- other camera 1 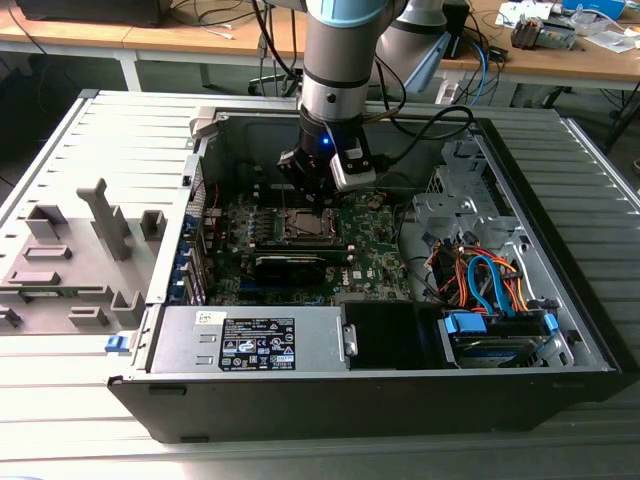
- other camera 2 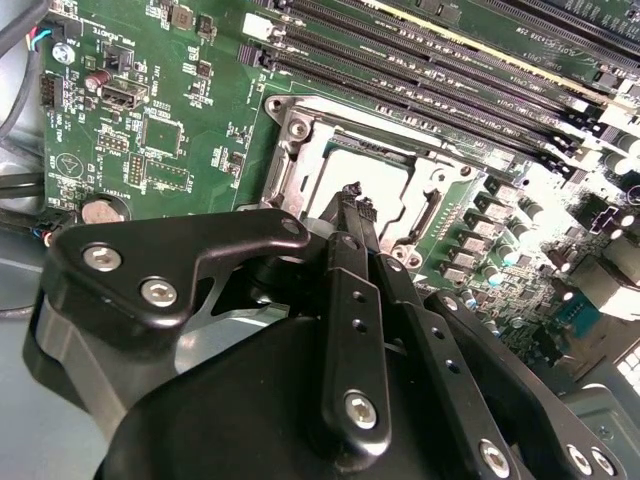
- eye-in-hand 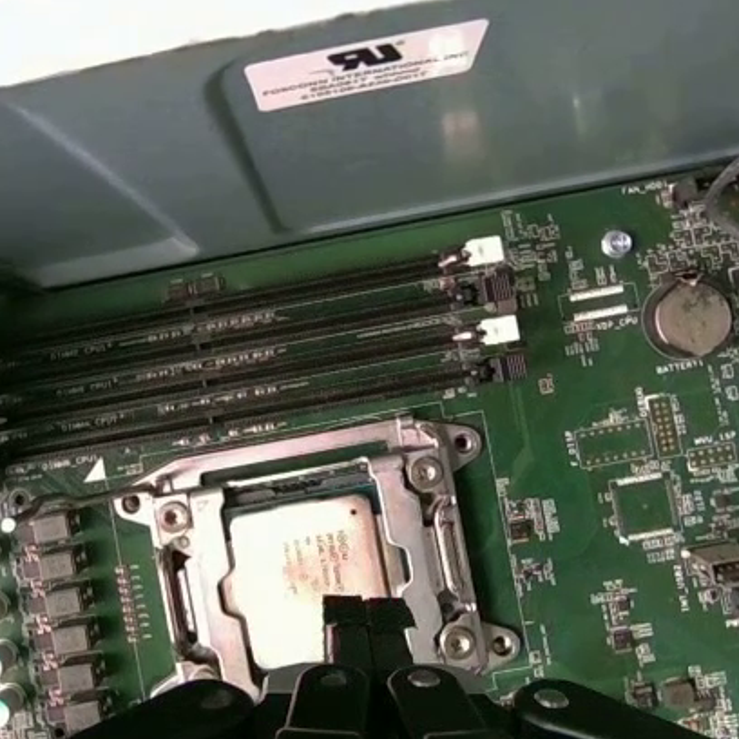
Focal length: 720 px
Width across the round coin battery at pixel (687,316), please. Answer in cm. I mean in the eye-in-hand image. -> 2.2
